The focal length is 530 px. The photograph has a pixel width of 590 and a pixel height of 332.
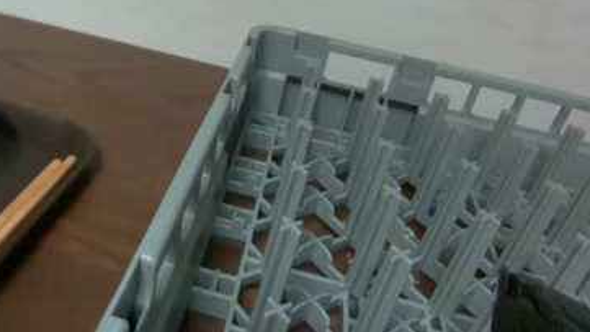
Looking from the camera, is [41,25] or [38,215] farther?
[41,25]

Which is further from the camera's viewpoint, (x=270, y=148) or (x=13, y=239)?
(x=270, y=148)

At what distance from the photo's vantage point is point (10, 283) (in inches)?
11.43

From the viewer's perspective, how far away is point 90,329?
281mm

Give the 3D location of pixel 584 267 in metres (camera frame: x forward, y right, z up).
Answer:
(0.339, 0.166, -0.058)

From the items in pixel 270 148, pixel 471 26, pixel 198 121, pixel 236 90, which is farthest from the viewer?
pixel 471 26

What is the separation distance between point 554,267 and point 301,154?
0.617ft

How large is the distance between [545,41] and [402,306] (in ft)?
1.19

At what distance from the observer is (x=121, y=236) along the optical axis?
0.35m

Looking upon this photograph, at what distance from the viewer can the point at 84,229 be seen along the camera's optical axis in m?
0.34

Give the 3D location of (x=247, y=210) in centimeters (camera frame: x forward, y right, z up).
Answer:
(39.1, -3.6, -3.2)

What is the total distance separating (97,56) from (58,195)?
0.26 metres

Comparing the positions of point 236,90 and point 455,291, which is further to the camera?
point 236,90

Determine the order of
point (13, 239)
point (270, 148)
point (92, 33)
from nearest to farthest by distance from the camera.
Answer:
point (13, 239)
point (270, 148)
point (92, 33)

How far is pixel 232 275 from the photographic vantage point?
333mm

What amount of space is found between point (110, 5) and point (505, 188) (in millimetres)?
458

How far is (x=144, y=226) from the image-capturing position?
35.9cm

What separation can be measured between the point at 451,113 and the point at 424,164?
0.177ft

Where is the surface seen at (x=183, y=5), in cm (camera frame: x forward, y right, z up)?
(58.4, -12.7, 18.3)

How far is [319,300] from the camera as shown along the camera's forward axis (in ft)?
1.05

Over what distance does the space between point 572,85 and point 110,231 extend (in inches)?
19.37

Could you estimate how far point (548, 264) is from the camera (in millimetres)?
382

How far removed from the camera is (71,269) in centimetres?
31.1
